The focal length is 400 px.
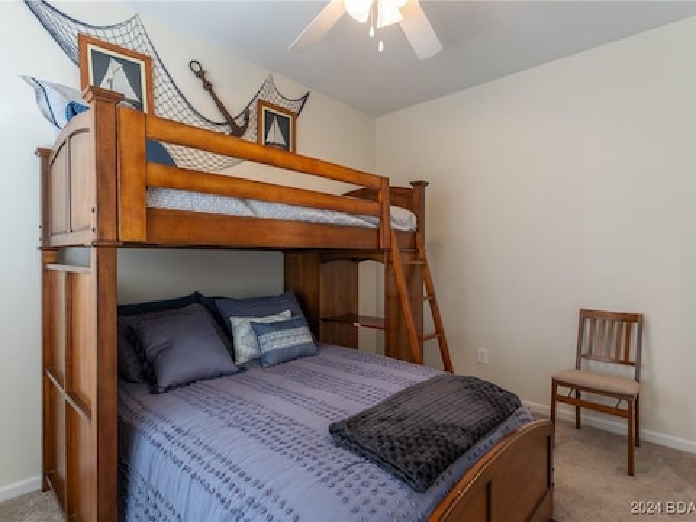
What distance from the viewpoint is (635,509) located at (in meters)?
1.89

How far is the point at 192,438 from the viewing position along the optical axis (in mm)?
1342

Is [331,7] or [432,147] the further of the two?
[432,147]

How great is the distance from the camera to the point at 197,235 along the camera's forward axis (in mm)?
1476

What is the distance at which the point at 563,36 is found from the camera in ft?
8.63

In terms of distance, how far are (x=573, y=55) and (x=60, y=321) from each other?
3.55 m

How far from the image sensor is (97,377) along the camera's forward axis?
129 cm

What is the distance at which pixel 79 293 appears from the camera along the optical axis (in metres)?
1.49

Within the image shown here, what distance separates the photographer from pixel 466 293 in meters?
3.42

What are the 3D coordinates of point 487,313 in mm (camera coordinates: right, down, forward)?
(1154, 437, 3306)

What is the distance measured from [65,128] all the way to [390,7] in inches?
56.0

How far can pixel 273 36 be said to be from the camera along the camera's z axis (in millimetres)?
2620

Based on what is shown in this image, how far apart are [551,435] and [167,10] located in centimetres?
306

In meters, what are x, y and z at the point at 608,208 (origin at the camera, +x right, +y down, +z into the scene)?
(1.78, -0.36, 2.75)

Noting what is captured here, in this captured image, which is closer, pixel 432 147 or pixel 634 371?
pixel 634 371

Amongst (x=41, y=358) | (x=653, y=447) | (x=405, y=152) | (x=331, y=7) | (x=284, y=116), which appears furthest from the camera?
(x=405, y=152)

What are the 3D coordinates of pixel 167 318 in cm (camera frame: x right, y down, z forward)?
(-96, 30, 210)

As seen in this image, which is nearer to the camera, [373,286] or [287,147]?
[287,147]

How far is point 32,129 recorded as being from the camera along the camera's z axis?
1989 millimetres

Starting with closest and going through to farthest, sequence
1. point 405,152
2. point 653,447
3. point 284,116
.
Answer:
point 653,447, point 284,116, point 405,152

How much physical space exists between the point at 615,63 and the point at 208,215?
9.40ft

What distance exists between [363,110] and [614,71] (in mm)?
2055

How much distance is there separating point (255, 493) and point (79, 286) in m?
1.03
